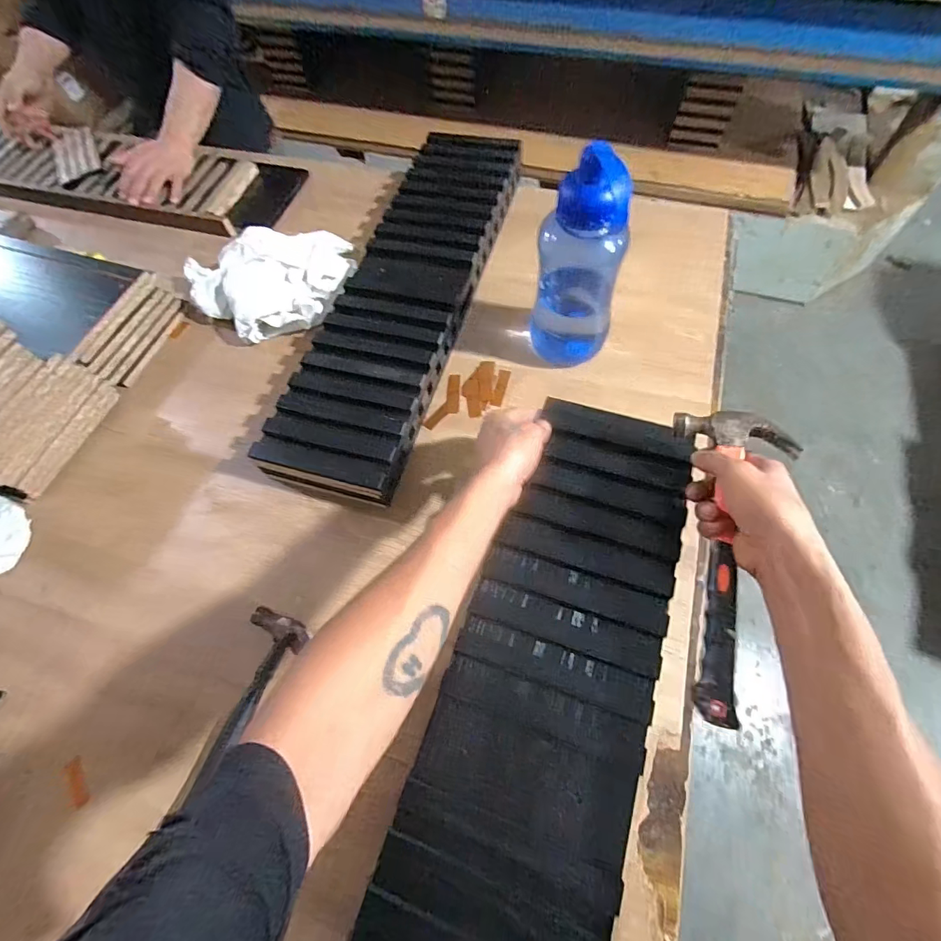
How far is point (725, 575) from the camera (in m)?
0.36
